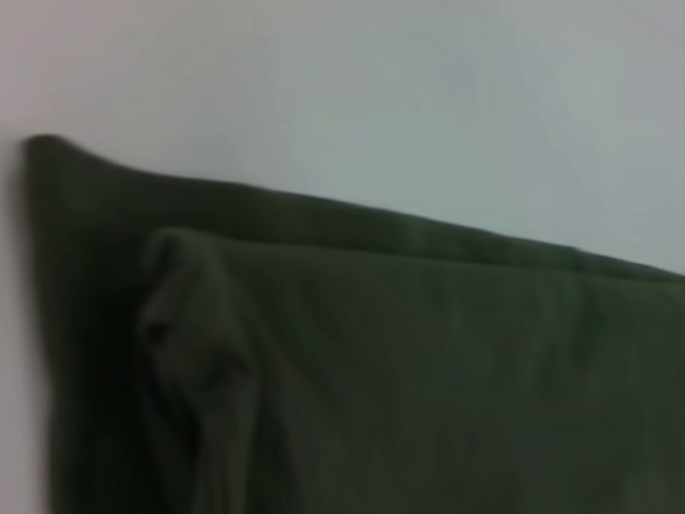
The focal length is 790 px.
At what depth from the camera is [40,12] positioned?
0.736 ft

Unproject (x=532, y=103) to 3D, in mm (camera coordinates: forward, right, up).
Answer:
(420, 101, 82)

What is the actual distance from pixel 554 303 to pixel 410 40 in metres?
0.133

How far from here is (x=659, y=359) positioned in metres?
0.382

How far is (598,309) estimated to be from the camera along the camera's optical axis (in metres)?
0.361

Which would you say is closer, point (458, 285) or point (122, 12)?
point (122, 12)

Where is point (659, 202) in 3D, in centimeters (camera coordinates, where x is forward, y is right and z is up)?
(49.4, 19.8, 3.4)

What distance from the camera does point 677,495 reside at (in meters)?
0.352

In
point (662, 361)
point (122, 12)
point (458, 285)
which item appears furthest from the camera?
point (662, 361)

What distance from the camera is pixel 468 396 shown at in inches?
10.87

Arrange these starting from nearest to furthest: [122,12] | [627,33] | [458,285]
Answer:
[122,12] < [458,285] < [627,33]

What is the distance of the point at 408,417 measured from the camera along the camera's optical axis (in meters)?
0.252

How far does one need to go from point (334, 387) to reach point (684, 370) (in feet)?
0.766

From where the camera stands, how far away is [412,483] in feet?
0.803

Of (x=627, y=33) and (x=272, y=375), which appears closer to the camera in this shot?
(x=272, y=375)

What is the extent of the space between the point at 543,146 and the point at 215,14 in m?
0.205

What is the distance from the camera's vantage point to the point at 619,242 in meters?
0.431

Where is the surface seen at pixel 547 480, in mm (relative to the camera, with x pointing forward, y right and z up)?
(293, 76, -83)

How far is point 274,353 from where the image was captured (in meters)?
0.223

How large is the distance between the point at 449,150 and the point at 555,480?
0.144 meters

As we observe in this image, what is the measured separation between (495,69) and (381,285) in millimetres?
188

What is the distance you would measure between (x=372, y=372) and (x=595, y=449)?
5.02 inches

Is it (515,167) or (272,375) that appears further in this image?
(515,167)
